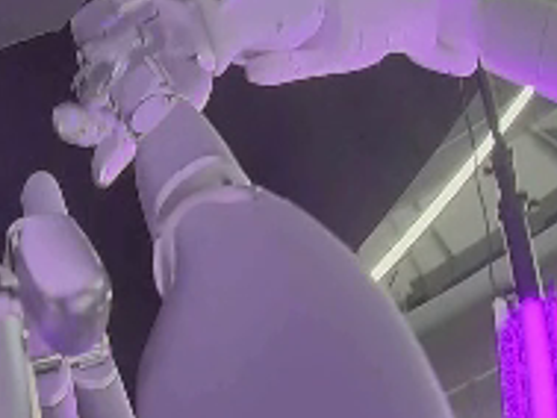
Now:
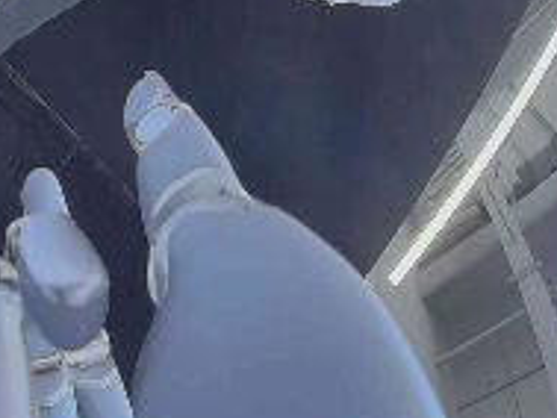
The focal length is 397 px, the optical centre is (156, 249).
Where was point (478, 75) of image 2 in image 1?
[383, 198]
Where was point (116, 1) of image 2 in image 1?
[33, 51]
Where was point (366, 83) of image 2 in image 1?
[271, 189]
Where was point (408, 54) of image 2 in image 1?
[316, 168]
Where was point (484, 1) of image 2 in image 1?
[399, 130]
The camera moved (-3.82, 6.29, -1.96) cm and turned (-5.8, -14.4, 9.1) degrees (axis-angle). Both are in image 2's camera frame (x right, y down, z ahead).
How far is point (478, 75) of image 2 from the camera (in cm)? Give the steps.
Match in image 1: (383, 198)
Lens distortion: too large to triangulate
Estimated depth ≈ 103.6 cm
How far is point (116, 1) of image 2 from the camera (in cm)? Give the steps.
Match in image 1: (33, 51)
Lens distortion: too large to triangulate
Estimated depth ≈ 96.6 cm
